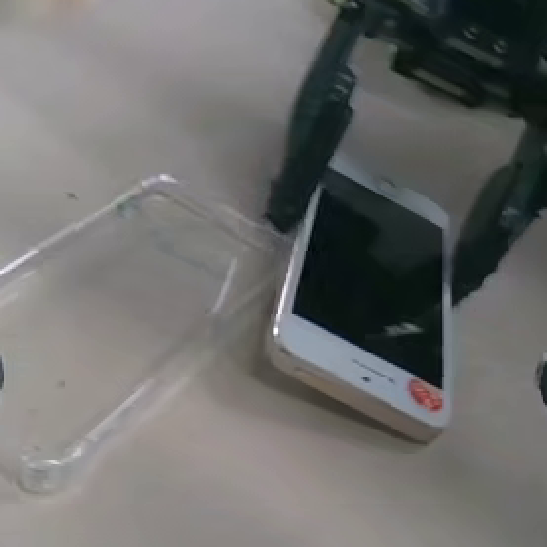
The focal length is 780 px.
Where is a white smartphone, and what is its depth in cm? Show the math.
Position in the image: (362, 324)
Edges: (290, 257), (453, 334)
Size in pixels = sqrt((453 - 290)^2 + (334 - 257)^2) = 180 px
Real size: about 5.1 cm
Depth = focal length * real size / size in pixels = 780 * 5.1 / 180 = 22.1 cm
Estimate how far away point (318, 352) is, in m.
0.20
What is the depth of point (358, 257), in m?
0.23
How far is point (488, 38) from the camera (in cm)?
24.0
